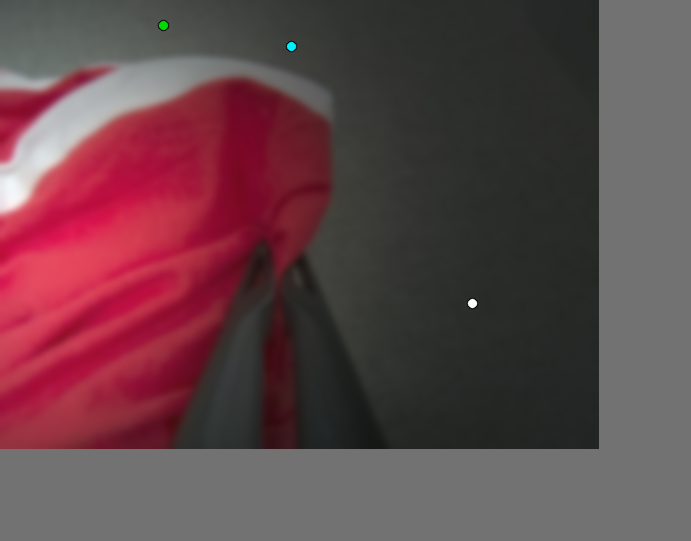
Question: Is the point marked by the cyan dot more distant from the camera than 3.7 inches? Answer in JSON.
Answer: {"result": true}

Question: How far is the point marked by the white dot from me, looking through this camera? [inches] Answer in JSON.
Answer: {"result_in": 5.5}

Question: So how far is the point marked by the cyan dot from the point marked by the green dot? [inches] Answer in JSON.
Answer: {"result_in": 2.8}

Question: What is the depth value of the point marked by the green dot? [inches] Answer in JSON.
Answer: {"result_in": 6.3}

